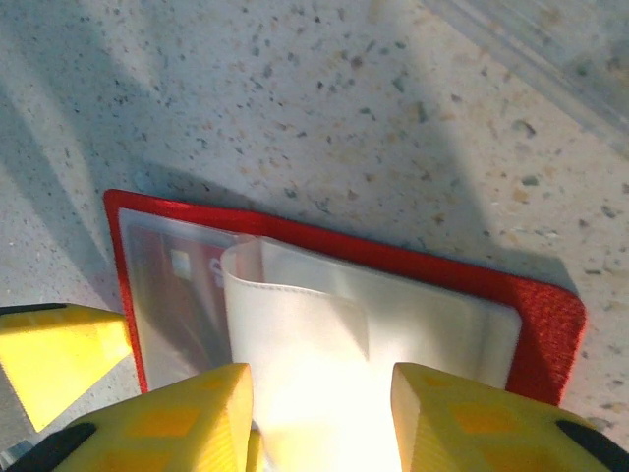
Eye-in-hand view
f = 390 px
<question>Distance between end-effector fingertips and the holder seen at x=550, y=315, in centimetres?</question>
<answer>5.3 cm.</answer>
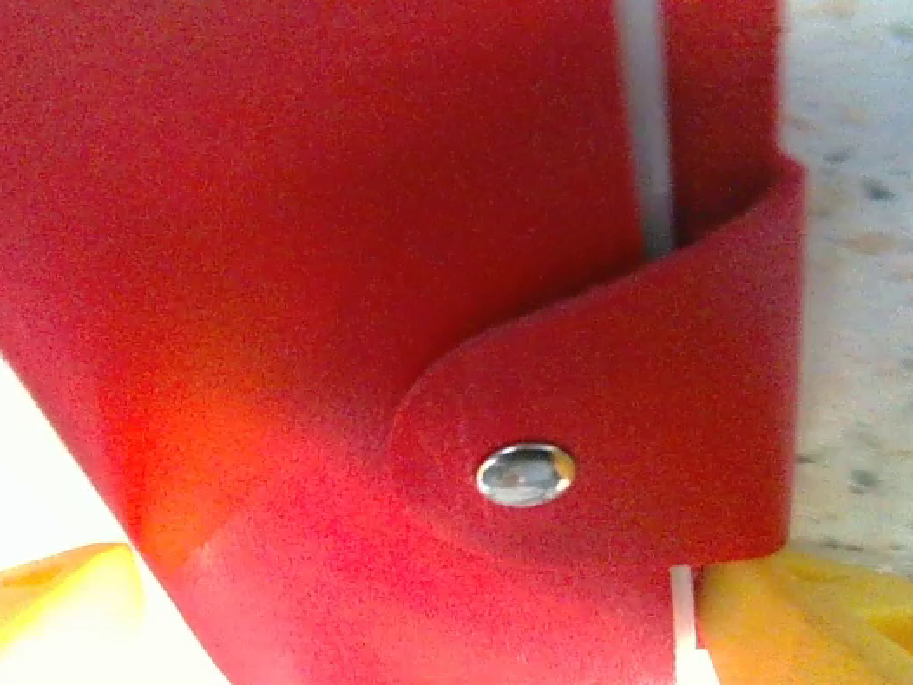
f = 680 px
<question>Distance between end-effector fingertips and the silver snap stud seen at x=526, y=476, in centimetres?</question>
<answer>2.7 cm.</answer>
